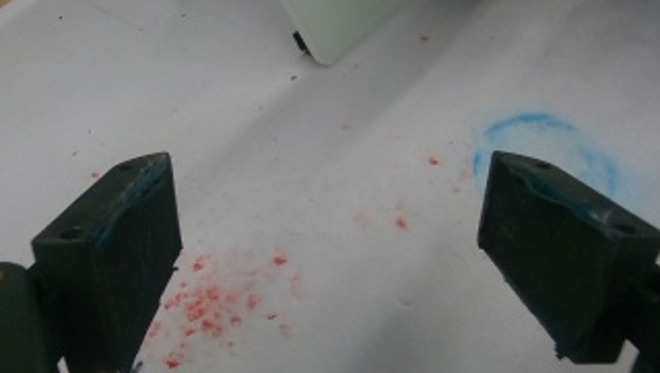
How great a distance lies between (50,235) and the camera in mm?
72

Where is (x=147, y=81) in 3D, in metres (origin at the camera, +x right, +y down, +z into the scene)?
(-0.102, -0.059, 0.248)

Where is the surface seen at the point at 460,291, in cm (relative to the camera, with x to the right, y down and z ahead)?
(4.2, 3.4, 14.5)

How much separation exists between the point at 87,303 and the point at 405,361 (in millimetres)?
96

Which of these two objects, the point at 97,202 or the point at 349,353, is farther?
the point at 349,353

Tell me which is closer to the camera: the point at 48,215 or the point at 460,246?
the point at 460,246

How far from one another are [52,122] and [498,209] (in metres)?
0.246

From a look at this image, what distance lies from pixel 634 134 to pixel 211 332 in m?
0.165

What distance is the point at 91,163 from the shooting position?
0.721 ft

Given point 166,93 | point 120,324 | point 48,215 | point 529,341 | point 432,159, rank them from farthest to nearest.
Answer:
1. point 166,93
2. point 48,215
3. point 432,159
4. point 529,341
5. point 120,324

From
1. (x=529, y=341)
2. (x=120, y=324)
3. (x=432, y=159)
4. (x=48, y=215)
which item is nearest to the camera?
(x=120, y=324)

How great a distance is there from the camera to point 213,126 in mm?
215

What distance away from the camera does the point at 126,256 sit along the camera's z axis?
0.266 feet

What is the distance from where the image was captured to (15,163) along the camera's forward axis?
0.235 metres

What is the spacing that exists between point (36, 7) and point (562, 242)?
393 mm

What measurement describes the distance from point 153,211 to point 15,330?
0.130 ft

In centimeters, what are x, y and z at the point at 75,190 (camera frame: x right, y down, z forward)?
(-12.4, 0.2, 21.1)

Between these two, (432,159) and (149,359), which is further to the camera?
(432,159)

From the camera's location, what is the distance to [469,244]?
0.503ft

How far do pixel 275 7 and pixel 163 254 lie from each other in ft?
0.649

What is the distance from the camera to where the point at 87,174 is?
0.216 m

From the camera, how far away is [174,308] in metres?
0.163

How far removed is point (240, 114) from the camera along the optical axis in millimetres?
215
